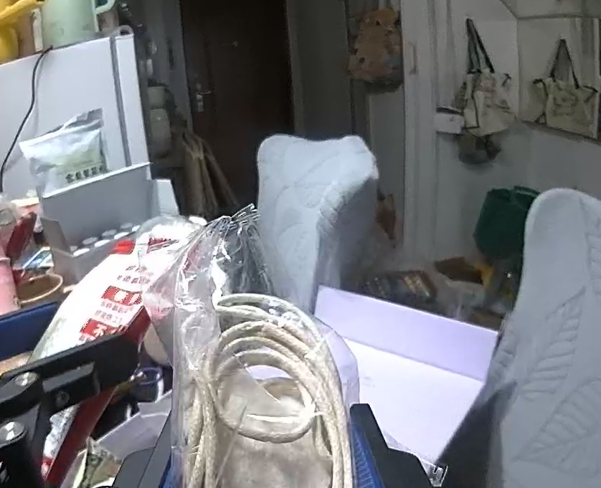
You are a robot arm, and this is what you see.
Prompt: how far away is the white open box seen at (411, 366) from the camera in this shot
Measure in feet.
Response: It's roughly 1.5 ft from the lens.

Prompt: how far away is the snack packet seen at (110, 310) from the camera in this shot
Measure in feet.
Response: It's roughly 0.5 ft from the lens.

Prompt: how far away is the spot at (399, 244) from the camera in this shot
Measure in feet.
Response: It's roughly 6.9 ft from the lens.

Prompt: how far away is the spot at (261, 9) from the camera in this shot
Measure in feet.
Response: It's roughly 11.4 ft from the lens.

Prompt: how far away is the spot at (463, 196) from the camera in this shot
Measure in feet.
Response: It's roughly 6.7 ft from the lens.

